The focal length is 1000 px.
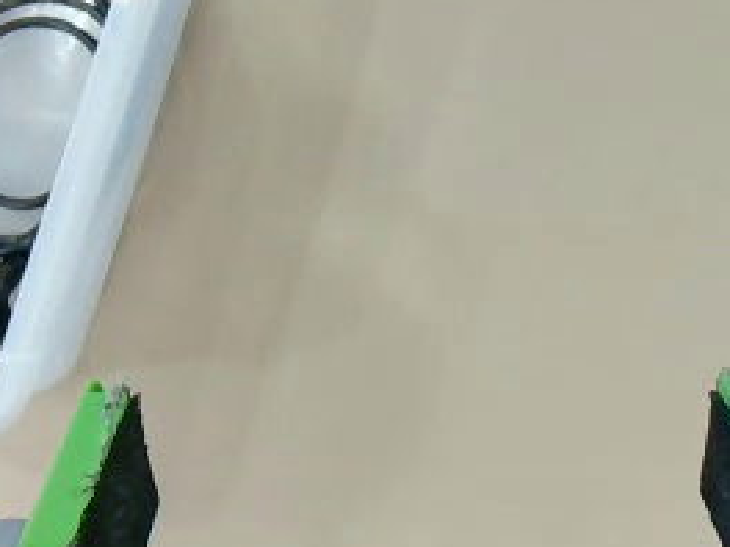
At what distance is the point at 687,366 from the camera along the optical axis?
1.620 feet

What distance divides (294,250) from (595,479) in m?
0.197

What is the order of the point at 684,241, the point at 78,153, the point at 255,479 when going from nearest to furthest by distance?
the point at 78,153, the point at 684,241, the point at 255,479

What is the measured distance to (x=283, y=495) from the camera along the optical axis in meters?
0.529

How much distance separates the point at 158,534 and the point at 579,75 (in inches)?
13.30

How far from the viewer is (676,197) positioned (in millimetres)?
494

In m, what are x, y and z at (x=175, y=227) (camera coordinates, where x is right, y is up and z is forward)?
(-0.103, 0.023, 0.540)

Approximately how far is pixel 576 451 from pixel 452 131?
17.8 cm

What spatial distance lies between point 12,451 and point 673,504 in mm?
368

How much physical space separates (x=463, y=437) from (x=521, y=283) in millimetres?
85

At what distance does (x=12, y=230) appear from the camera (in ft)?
1.800

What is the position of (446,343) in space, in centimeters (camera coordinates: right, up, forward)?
(4.2, -3.7, 51.5)

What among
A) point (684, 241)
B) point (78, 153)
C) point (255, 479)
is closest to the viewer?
point (78, 153)

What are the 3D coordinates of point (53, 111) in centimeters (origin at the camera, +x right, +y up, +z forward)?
(-17.6, 8.8, 54.3)

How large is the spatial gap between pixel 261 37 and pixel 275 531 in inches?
10.52

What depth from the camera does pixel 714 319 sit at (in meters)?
0.491

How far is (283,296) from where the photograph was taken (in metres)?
0.529

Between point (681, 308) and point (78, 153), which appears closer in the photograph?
point (78, 153)

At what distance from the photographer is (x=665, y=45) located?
495 mm

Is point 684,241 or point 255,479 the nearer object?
point 684,241

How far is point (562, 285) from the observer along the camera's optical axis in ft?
1.655

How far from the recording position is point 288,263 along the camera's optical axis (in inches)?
20.83
